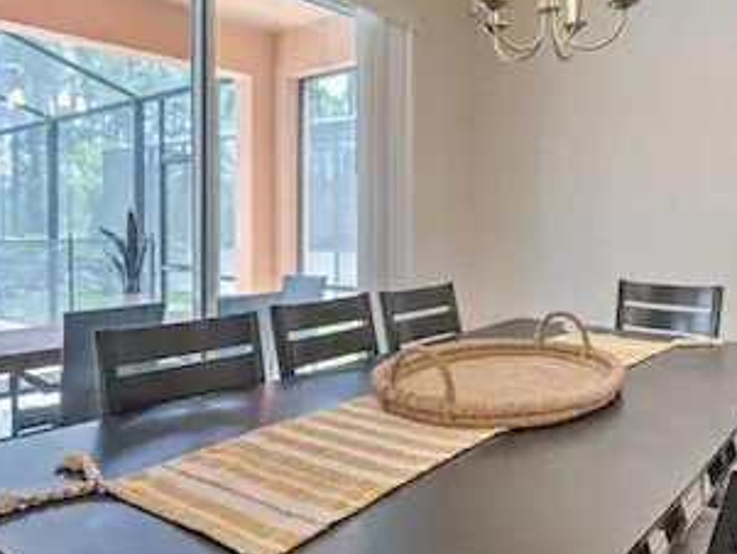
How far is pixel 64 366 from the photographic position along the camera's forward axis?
2493 mm

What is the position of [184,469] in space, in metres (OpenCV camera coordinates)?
(-0.30, 0.32, 1.28)

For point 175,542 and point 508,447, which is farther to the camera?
point 508,447

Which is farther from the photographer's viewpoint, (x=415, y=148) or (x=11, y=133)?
(x=415, y=148)

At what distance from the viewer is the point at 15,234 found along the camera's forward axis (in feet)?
8.81

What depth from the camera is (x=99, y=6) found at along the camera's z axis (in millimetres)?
2930

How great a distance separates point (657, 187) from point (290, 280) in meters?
1.89

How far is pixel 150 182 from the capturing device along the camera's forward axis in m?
2.97

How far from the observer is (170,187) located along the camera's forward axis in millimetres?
2975

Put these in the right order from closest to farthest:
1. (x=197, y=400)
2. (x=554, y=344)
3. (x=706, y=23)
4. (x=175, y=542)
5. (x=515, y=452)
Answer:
(x=175, y=542) < (x=515, y=452) < (x=197, y=400) < (x=554, y=344) < (x=706, y=23)

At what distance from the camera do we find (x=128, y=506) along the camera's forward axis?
1.14 meters

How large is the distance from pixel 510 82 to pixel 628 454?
310cm

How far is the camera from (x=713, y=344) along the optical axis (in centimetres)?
233

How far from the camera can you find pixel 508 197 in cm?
409

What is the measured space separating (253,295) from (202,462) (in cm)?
227

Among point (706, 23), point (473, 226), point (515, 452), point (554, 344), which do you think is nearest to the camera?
point (515, 452)

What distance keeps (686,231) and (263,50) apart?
2398mm

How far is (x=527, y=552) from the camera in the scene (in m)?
0.97

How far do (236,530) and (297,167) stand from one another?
10.6 ft

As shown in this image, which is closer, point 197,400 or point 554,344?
point 197,400

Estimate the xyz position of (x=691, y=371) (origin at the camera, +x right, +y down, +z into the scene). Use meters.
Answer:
(0.90, 0.26, 1.98)

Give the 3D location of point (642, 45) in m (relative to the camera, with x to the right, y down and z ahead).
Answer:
(1.37, -1.16, 3.49)

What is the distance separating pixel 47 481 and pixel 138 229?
183 cm
